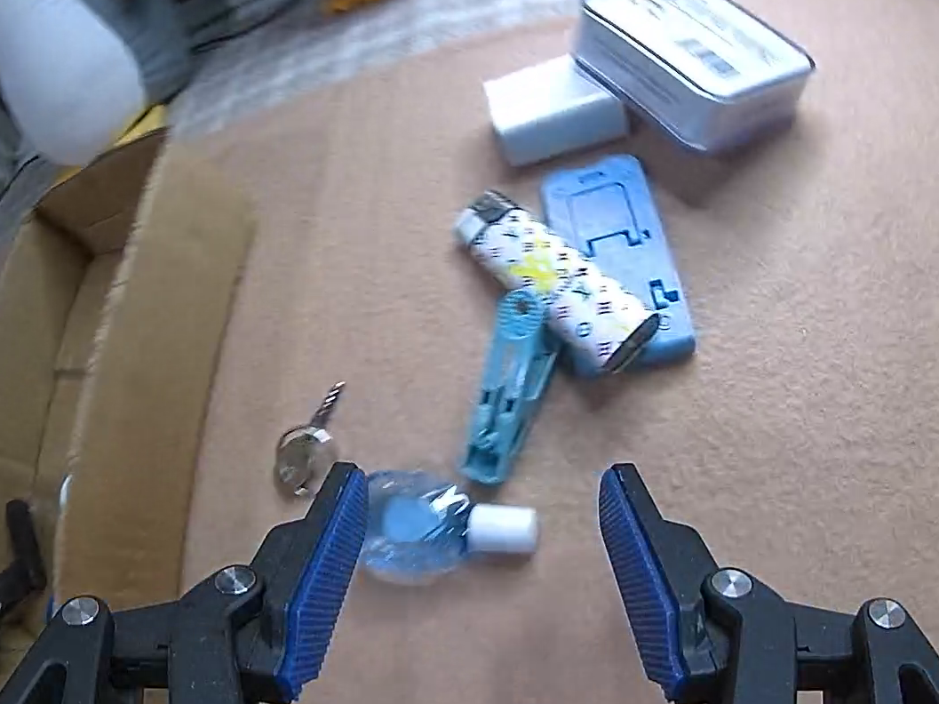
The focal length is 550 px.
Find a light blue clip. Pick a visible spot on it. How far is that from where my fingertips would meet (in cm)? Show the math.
Where the fingertips would meet: at (486, 485), depth ≈ 12.9 cm
Light blue clip: at (521, 360), depth ≈ 15.1 cm
Ahead = object depth - fingertip depth = 15.1 - 12.9 = 2.2 cm
Right of the fingertips ≈ 1.0 cm
Down from the fingertips ≈ -2.9 cm
Total distance = √(ahead² + right² + down²) = √(2.2² + 1.0² + (-2.9)²) = 3.8 cm
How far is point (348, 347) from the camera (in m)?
0.199
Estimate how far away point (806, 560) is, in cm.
12.4
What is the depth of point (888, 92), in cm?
16.4
